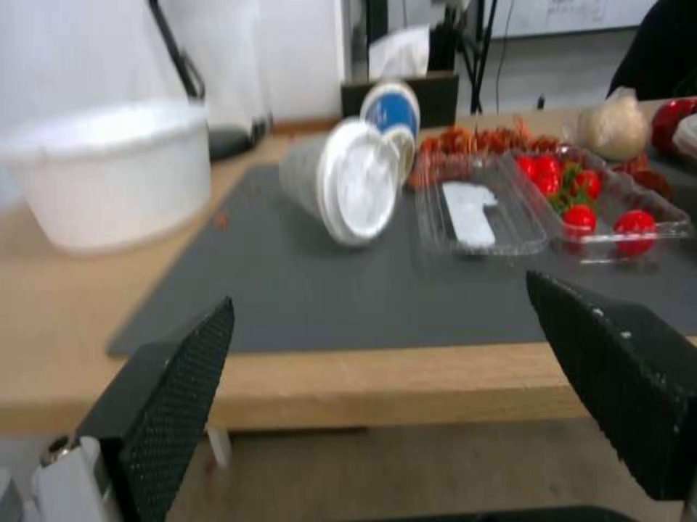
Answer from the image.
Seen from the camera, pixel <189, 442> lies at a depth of 89 millimeters.
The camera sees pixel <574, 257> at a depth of 299 millimeters.
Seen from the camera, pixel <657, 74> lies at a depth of 1530 millimeters.
